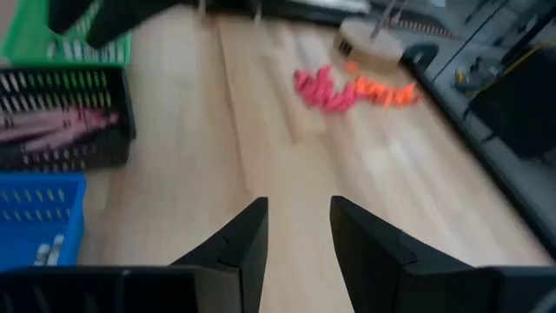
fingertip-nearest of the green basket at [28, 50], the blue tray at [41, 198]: the blue tray
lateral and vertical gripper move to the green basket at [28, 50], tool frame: 28.6 cm to the left; 5.8 cm up
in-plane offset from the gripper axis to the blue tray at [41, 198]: 19.3 cm to the left; 5.0 cm down
